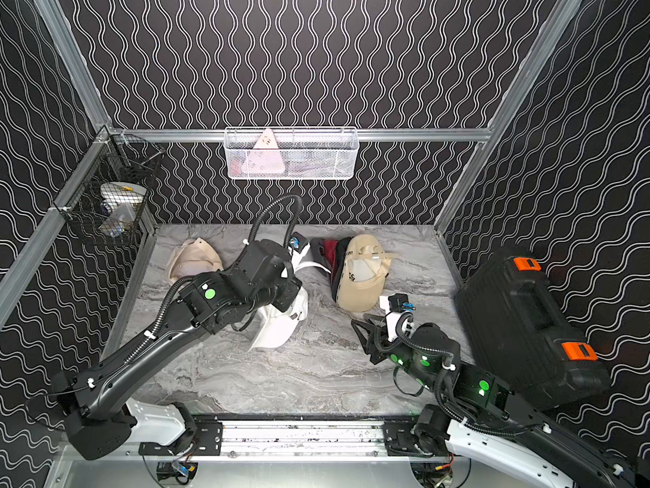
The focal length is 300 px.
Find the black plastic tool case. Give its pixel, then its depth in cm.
(511, 306), 75.6 cm
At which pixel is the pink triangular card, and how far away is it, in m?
(261, 162), 0.894 m
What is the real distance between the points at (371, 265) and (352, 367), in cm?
34.3
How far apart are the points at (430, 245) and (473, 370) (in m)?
0.744
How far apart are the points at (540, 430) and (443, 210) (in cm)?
90.1
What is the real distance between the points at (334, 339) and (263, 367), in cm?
23.2
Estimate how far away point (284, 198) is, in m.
0.441
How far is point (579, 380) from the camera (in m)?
0.593
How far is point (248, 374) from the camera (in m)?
0.863
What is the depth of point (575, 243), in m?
0.676
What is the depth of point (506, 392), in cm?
49.7
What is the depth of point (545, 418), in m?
0.477
